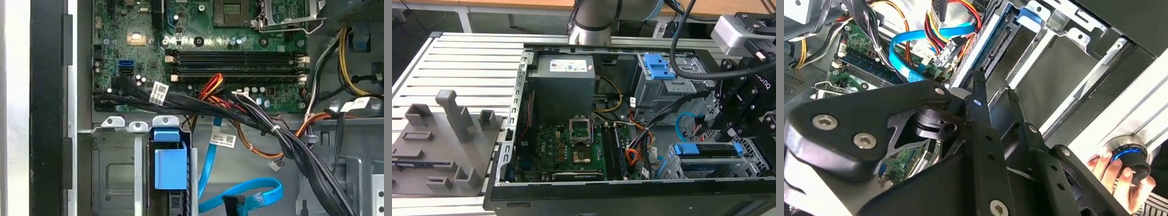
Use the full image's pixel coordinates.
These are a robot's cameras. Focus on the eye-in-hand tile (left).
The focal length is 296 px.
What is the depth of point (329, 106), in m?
0.35
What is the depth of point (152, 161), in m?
0.20
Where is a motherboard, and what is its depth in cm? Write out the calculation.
Location: (222, 22)
Edges: (93, 26), (294, 26)
Apparent span = 294 − 93 = 201 px
True span ≈ 22.5 cm
Depth = focal length × true span / apparent span = 296 × 22.5 / 201 = 33.1 cm
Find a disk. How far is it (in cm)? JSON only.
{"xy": [170, 163], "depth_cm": 19.3}
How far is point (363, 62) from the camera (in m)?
0.35
